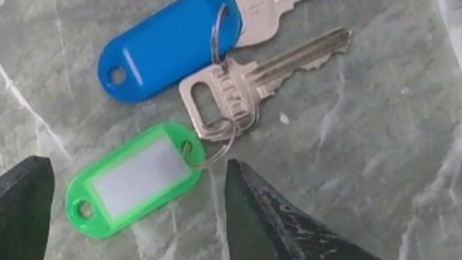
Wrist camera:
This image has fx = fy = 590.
[request] What is the distance between the green plastic key tag at (144, 173) and the blue-tagged key at (165, 48), measured point to point?
[reply] roughly 0.039 m
[request] how long is the green plastic key tag actually, not in the image
[reply] roughly 0.049 m
[request] What is the longest dimension of the blue-tagged key at (165, 48)?
[reply] roughly 0.048 m
